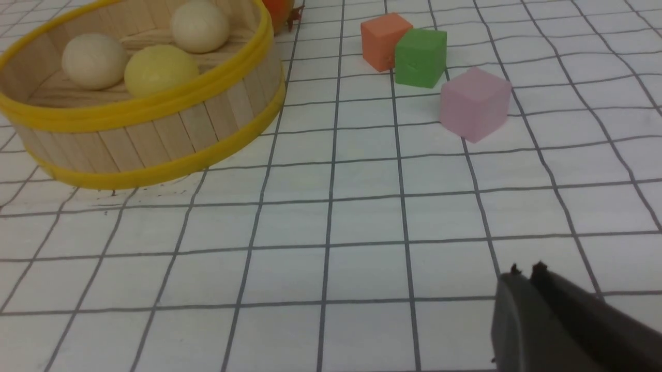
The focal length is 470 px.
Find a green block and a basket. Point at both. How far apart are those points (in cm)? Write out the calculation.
Green block: at (421, 44), depth ~ 38.1 cm
Basket: at (111, 141), depth ~ 31.5 cm
Gap across the image ~ 23.5 cm
Depth gap = 38.1 - 31.5 = 6.6 cm
Straight-line distance = sqrt(gap across the image**2 + depth gap**2) = sqrt(23.5**2 + 6.6**2) = 24.4 cm
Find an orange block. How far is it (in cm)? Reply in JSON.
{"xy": [385, 29], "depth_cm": 41.1}
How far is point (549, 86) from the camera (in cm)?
37.7
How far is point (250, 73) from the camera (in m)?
0.348
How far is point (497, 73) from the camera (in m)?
0.401
